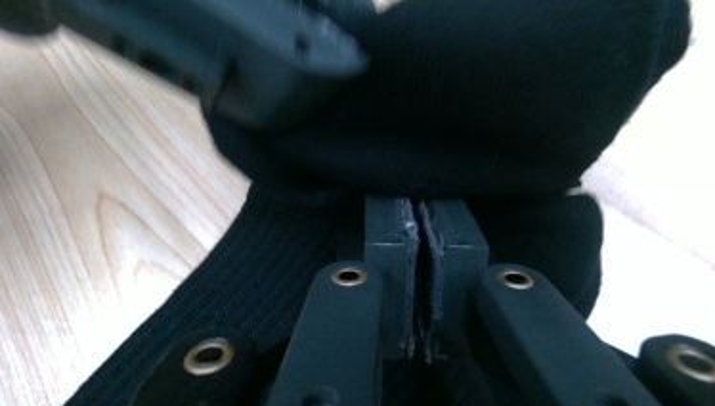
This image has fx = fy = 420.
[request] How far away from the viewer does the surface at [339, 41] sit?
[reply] Somewhere near 6.4 cm.
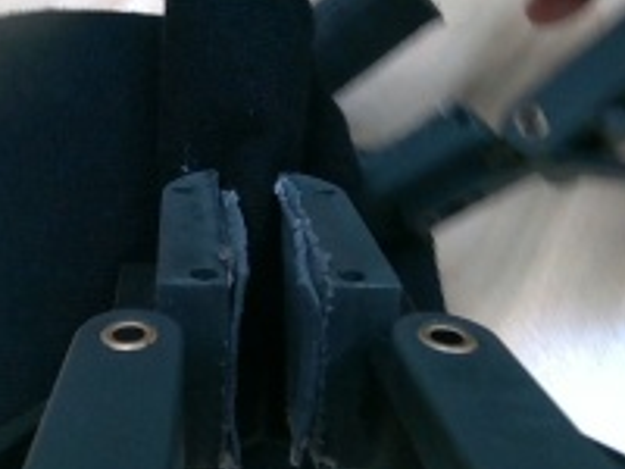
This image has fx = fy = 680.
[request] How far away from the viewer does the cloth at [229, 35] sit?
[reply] Somewhere near 9.5 cm.
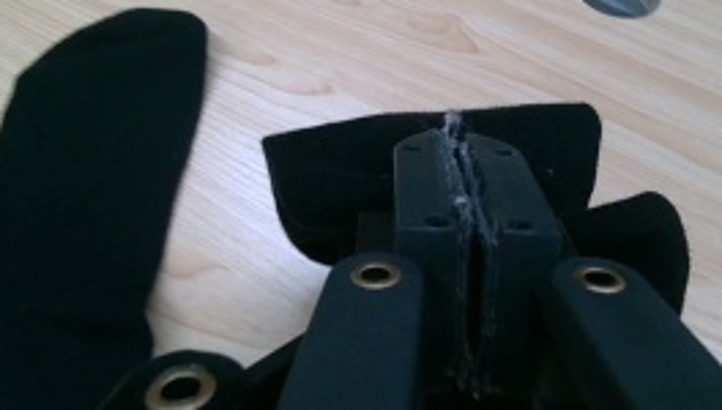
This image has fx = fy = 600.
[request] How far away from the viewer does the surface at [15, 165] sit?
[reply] Somewhere near 25.2 cm.
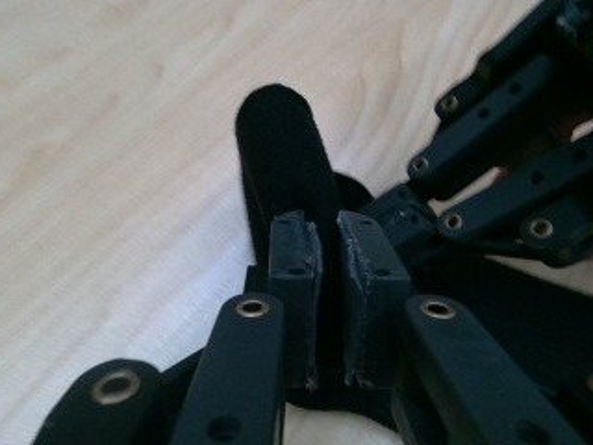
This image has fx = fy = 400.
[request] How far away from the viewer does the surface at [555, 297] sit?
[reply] Somewhere near 14.7 cm.
